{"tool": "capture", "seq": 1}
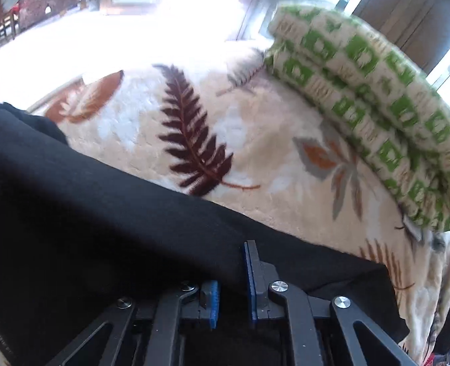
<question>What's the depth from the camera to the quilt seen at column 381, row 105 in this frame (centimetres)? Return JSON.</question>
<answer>{"estimate_cm": 20.0}</answer>
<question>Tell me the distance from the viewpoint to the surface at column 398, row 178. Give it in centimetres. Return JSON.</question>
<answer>{"estimate_cm": 23.7}</answer>
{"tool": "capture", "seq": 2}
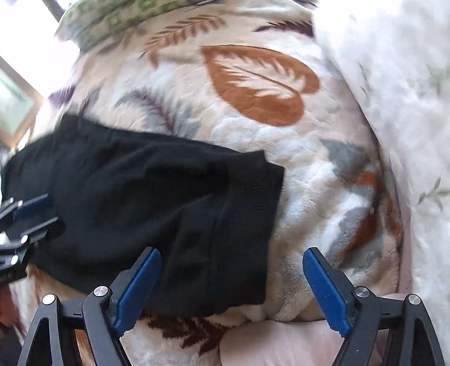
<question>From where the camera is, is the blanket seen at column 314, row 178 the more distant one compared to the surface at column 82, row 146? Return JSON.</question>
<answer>{"estimate": false}</answer>
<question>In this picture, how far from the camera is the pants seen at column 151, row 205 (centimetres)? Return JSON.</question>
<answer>{"estimate_cm": 15.7}</answer>
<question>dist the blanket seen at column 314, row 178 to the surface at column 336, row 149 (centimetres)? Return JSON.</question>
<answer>{"estimate_cm": 3.6}</answer>
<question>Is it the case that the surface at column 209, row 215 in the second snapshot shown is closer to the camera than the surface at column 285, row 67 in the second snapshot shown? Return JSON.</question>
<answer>{"estimate": true}</answer>
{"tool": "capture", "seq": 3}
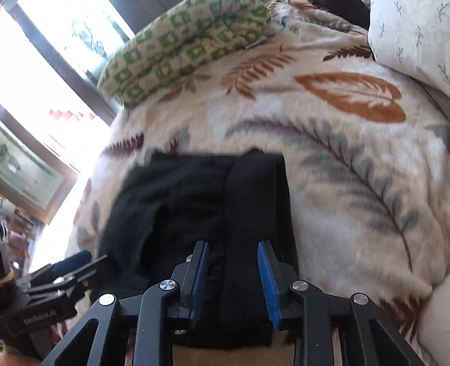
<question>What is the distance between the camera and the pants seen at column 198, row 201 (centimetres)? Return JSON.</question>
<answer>{"estimate_cm": 15.8}</answer>
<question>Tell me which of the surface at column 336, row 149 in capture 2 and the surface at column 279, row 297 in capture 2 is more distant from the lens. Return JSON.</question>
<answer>{"estimate": "surface at column 336, row 149 in capture 2"}</answer>
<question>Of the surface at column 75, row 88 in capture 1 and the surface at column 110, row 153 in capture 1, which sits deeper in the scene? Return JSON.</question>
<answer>{"estimate": "surface at column 75, row 88 in capture 1"}</answer>
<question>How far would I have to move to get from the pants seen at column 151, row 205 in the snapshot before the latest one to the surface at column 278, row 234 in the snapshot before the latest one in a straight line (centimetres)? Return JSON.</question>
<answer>{"estimate_cm": 10.1}</answer>
